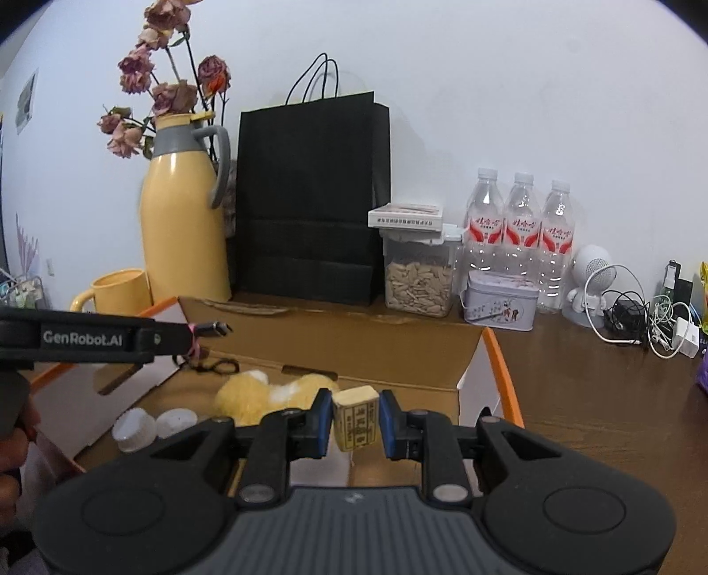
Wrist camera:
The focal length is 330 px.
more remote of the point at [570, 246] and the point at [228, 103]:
The point at [228, 103]
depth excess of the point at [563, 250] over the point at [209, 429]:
35.5 cm
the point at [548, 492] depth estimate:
5.0 cm
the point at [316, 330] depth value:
30.6 cm
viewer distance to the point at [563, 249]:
43.7 cm
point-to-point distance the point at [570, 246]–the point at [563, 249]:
1.6 cm
